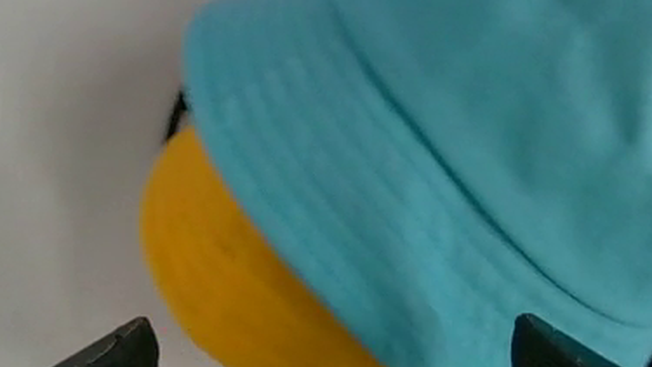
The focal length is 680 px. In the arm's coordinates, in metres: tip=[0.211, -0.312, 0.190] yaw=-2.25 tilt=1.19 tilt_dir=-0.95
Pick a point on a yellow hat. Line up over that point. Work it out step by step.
Yellow hat: pixel (282, 331)
Where the gripper would land: (242, 345)
Gap right in the picture ≈ 0.007 m
Gap up in the picture ≈ 0.003 m
Picture right, in the arm's axes = (cos(yaw), sin(yaw)) = (cos(-2.25), sin(-2.25)) = (-0.628, -0.778)
Picture up, in the arm's axes = (-sin(yaw), cos(yaw)) = (0.778, -0.628)
Move = gap right × picture right + gap up × picture up = 0.007 × (-0.628, -0.778) + 0.003 × (0.778, -0.628) = (-0.002, -0.007) m
Target = tip + move = (0.211, -0.312) + (-0.002, -0.007) = (0.209, -0.319) m
Distance to move = √((-0.002)² + (-0.007)²) = 0.007 m
Lined up already (within 0.02 m)? 0.007 < 0.02, so yes
